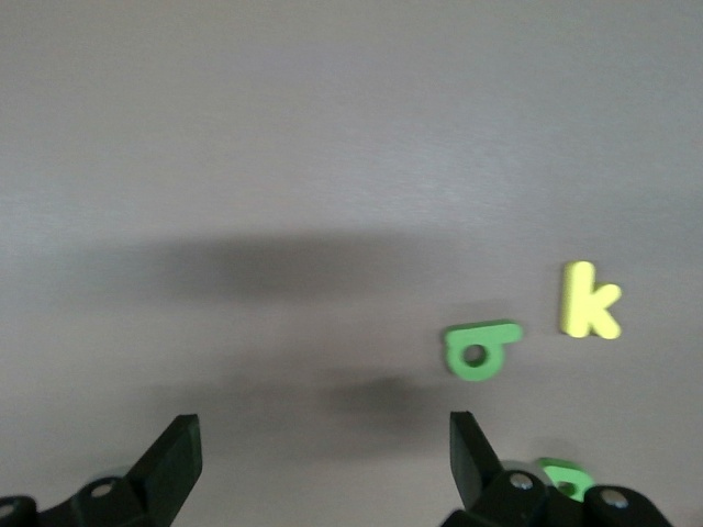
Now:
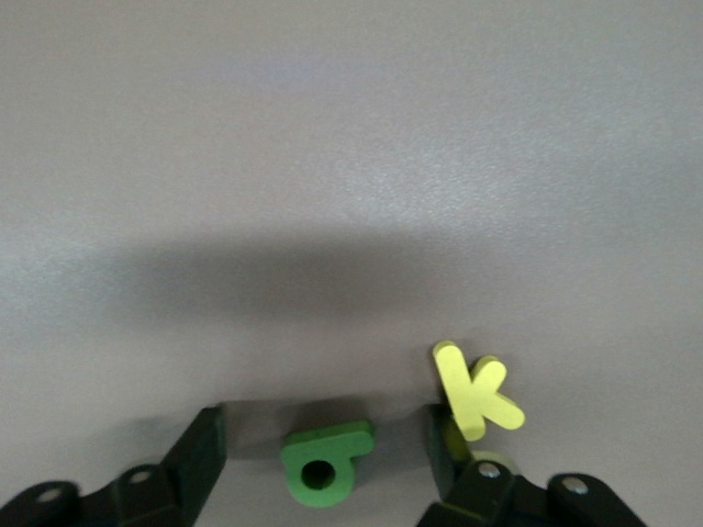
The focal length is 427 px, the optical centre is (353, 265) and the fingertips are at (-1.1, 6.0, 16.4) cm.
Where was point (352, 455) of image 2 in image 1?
[503, 342]
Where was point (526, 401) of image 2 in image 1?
[627, 320]
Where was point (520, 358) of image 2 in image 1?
[628, 285]
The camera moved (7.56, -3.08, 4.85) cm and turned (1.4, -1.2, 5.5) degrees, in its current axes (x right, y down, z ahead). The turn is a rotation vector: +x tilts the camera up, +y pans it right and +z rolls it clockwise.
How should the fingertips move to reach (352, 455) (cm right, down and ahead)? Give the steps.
Same point in image 1: (503, 342)
Lens distortion: small
Without the rotation = (503, 342) rotated by (-1.4, 1.2, -5.5) degrees = (521, 338)
Shift in x = 521 - 352 = 169 px
Pixels from centre = 521 - 353 = 168 px
Depth = (focal length * move right - pixels from centre * move ahead) / shift = (427 * 7.56 - 168 * 4.85) / 169 = (3228.12 - 814.8) / 169 = 2413.32 / 169 = 14.3 cm
Right of the camera = (x - centre x) * depth / focal length = (352 - 353) * 14.3 / 427 = 0.0 cm
Down from the camera = (y - centre y) * depth / focal length = (455 - 265) * 14.3 / 427 = 6.4 cm
From the fingertips = (right, down, depth) - fingertips = (0.0, 6.4, 14.3) - (-1.1, 6.0, 16.4) = (1.1, 0.4, -2.1) cm
Between the fingers? yes
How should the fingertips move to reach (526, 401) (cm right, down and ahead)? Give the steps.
Same point in image 1: (627, 320)
Lens distortion: small
Without the rotation = (627, 320) rotated by (-1.4, 1.2, -5.5) degrees = (645, 304)
Shift in x = 645 - 526 = 119 px
Pixels from centre = 645 - 353 = 292 px
Depth = (focal length * move right - pixels from centre * move ahead) / shift = (427 * 7.56 - 292 * 4.85) / 119 = (3228.12 - 1416.2) / 119 = 1811.92 / 119 = 15.2 cm
Right of the camera = (x - centre x) * depth / focal length = (526 - 353) * 15.2 / 427 = 6.2 cm
Down from the camera = (y - centre y) * depth / focal length = (401 - 265) * 15.2 / 427 = 4.8 cm
From the fingertips = (right, down, depth) - fingertips = (6.2, 4.8, 15.2) - (-1.1, 6.0, 16.4) = (7.3, -1.2, -1.2) cm
Between the fingers? no
